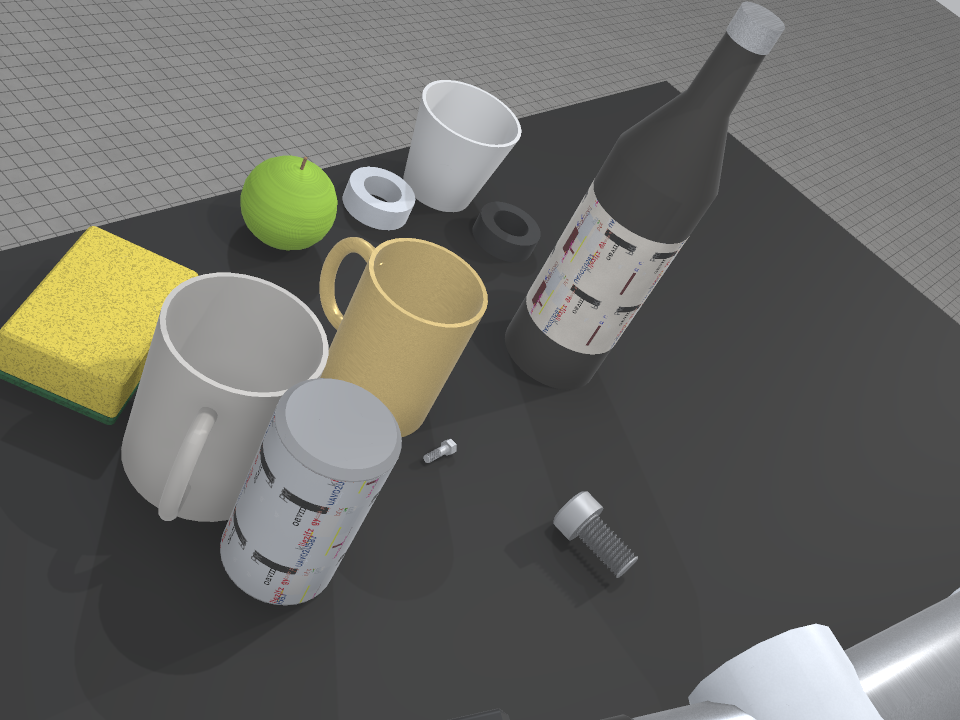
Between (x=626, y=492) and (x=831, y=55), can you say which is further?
(x=831, y=55)

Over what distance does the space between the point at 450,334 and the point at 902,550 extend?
1.415 ft

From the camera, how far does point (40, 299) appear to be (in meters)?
0.64

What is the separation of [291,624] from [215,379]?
0.519ft

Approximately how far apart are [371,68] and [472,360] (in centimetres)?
176.3

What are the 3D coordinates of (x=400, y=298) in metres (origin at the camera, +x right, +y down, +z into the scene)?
(-0.053, -0.041, 0.739)

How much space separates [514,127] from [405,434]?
0.31 metres

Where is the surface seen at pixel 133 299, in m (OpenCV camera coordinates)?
(-0.209, -0.037, 0.669)

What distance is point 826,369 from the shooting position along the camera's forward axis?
1.00m

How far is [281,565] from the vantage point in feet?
1.90

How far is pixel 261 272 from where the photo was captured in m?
0.79

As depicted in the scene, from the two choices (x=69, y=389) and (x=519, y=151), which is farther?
(x=519, y=151)

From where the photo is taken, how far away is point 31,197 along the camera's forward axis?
1.75m

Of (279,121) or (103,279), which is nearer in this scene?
(103,279)

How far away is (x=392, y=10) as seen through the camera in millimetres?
2665

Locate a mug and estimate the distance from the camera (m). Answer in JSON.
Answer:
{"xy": [178, 399], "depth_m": 0.566}

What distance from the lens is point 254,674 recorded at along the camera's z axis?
0.57 meters

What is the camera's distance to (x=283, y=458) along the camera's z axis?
1.758ft
